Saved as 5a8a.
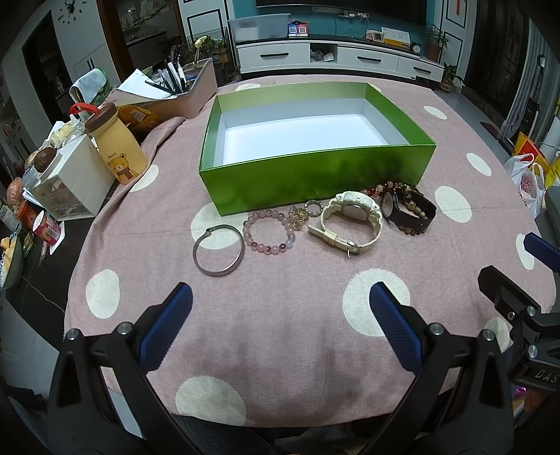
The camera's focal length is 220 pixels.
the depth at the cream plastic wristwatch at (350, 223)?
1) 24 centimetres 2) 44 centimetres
1) 24 centimetres

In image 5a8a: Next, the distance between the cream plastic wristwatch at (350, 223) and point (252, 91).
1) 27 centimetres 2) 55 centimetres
1) 27 centimetres

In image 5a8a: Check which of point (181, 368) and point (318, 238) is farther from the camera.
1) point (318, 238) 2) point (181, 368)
1) point (318, 238)

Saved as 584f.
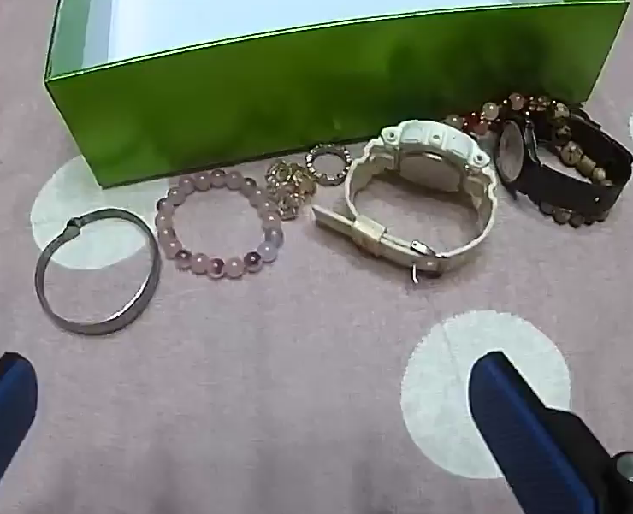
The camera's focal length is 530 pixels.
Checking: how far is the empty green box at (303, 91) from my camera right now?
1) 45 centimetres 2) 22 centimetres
2) 22 centimetres

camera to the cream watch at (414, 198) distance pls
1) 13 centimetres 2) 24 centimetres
2) 24 centimetres

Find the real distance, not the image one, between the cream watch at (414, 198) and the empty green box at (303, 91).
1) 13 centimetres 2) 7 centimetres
2) 7 centimetres

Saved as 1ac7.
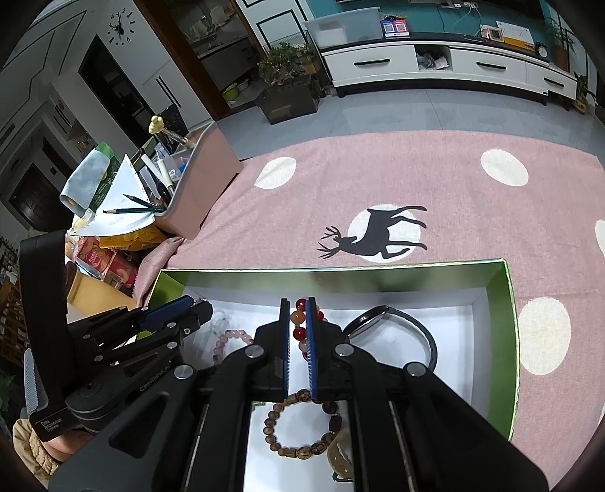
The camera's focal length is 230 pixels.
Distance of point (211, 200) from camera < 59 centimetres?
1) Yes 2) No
1) Yes

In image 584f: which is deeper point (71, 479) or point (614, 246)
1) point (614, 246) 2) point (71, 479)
1) point (614, 246)

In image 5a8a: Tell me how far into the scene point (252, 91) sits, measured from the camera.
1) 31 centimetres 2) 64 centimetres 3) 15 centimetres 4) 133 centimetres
1) 31 centimetres

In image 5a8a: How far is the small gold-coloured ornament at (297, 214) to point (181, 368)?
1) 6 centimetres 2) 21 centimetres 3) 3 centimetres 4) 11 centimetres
2) 21 centimetres

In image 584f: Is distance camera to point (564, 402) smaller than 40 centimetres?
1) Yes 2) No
1) Yes

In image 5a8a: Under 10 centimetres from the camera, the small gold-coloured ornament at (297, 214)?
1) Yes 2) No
2) No

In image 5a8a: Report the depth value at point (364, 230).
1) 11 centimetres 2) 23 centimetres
2) 23 centimetres

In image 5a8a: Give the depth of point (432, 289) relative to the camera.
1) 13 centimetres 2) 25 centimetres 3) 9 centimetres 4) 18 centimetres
4) 18 centimetres

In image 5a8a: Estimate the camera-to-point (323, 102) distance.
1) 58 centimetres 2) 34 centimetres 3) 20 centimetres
2) 34 centimetres

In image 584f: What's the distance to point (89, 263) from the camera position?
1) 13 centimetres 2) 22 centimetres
2) 22 centimetres

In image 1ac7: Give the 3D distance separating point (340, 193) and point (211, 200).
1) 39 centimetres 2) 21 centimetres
2) 21 centimetres

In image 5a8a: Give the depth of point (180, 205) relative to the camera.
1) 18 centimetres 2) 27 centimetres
2) 27 centimetres

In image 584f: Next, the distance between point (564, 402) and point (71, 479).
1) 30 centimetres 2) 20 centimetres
2) 20 centimetres

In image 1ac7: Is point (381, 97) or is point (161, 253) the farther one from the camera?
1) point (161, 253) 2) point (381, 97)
2) point (381, 97)

